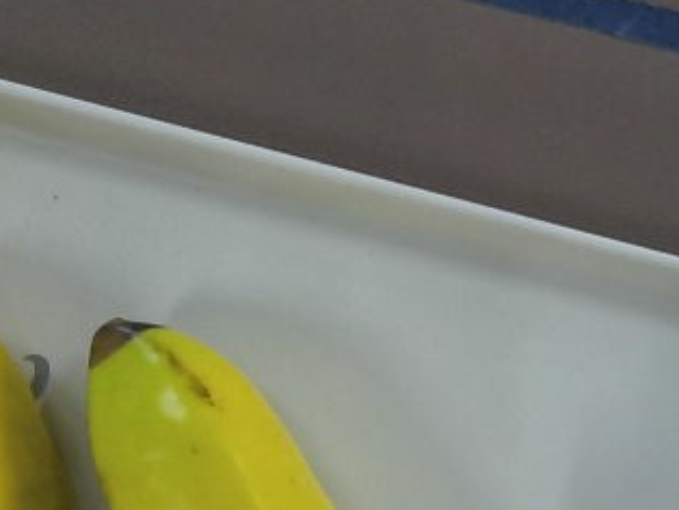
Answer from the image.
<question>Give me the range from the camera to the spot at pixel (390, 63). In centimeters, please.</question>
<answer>About 23.1 centimeters</answer>
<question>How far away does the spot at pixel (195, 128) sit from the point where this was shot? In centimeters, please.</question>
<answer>About 23.3 centimeters</answer>
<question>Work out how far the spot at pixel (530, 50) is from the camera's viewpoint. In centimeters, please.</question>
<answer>About 22.8 centimeters</answer>
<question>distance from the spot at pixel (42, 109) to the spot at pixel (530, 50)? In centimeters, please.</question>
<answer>About 11.1 centimeters</answer>
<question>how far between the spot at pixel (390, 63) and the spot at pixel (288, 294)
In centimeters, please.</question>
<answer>About 5.8 centimeters</answer>
